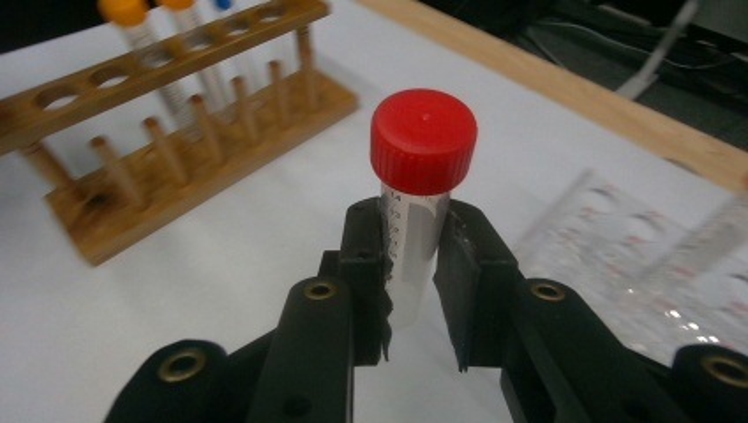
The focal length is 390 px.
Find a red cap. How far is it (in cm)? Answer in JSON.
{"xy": [424, 127], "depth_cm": 6.0}
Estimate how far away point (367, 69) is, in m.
0.396
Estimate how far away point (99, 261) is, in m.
0.247
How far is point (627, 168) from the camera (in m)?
0.320
